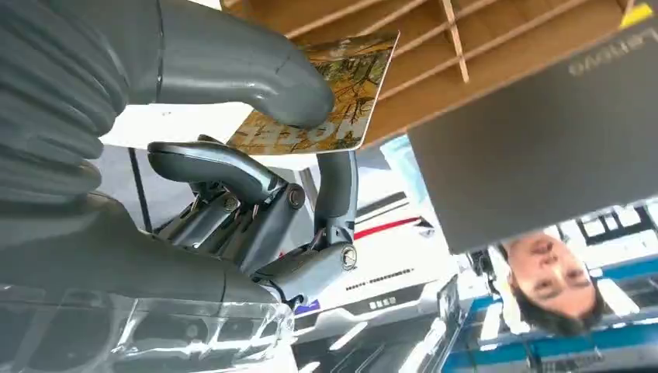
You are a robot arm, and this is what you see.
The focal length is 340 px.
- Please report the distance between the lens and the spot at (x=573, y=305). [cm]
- About 70.5 cm.
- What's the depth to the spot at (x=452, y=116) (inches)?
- The spot at (x=452, y=116) sits about 12.4 in away.
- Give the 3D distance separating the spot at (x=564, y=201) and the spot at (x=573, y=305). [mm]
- 594 mm or so.
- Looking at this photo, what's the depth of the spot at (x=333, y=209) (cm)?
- The depth is 13.9 cm.
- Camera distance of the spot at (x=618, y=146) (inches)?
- About 10.3 in from the camera.
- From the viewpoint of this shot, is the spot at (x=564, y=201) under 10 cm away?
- No
